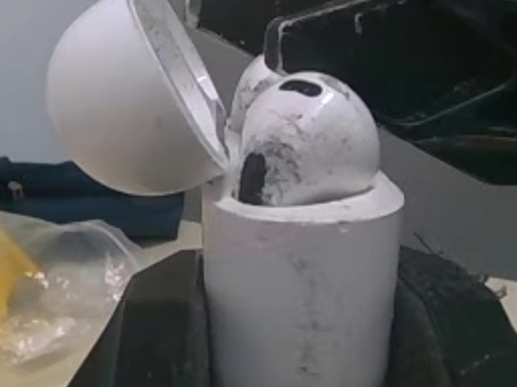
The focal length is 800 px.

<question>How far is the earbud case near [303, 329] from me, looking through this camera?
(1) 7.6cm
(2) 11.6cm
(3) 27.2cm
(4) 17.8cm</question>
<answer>1</answer>
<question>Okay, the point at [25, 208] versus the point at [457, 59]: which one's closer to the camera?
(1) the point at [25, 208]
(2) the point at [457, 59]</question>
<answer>2</answer>
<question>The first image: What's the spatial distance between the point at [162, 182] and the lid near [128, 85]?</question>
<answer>1.2cm</answer>
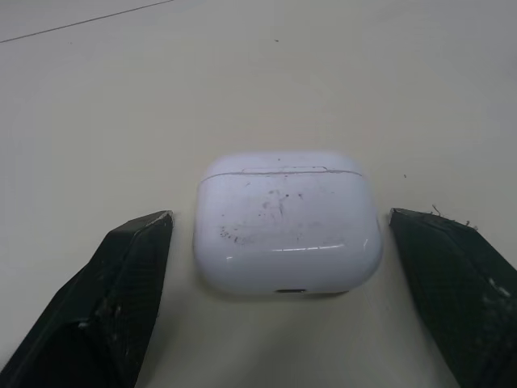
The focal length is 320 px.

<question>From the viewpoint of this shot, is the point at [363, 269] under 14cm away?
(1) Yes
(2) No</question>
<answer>1</answer>
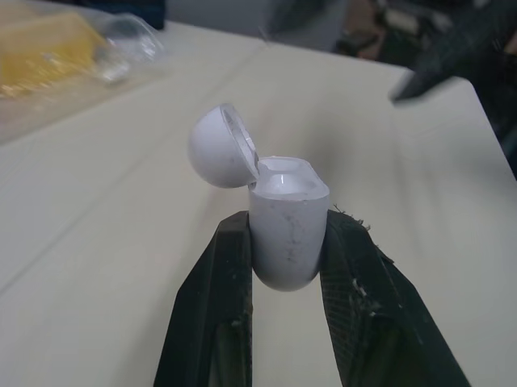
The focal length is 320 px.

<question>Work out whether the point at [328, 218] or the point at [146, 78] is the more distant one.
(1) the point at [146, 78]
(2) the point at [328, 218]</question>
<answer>1</answer>
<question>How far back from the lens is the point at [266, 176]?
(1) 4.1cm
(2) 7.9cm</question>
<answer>2</answer>
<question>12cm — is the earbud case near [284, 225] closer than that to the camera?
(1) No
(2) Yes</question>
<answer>2</answer>
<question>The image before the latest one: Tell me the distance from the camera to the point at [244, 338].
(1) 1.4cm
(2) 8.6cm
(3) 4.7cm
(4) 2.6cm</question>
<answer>2</answer>
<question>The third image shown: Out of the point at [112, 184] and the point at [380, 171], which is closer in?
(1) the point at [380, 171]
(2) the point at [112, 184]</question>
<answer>2</answer>
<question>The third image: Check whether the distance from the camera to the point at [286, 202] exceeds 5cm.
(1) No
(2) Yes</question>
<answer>2</answer>
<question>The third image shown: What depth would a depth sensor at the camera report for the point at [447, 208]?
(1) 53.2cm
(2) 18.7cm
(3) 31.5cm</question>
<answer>3</answer>
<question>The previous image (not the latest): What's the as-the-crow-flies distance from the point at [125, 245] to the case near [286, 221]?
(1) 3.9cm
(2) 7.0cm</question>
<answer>1</answer>
